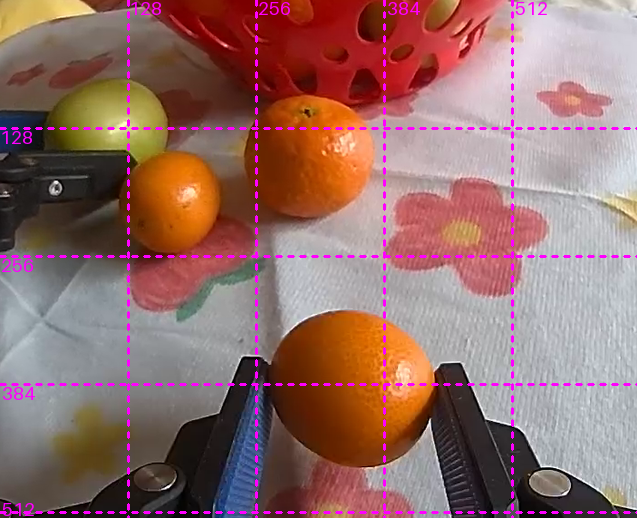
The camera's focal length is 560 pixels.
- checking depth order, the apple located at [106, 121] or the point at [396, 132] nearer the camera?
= apple located at [106, 121]
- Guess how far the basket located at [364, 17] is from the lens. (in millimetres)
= 198
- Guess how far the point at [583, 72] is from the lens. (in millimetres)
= 257
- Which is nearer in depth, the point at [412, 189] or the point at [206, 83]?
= point at [412, 189]
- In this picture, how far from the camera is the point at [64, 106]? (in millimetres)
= 204
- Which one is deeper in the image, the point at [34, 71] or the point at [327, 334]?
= point at [34, 71]
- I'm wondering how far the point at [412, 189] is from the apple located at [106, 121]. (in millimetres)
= 122
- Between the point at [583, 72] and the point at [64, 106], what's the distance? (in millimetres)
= 250
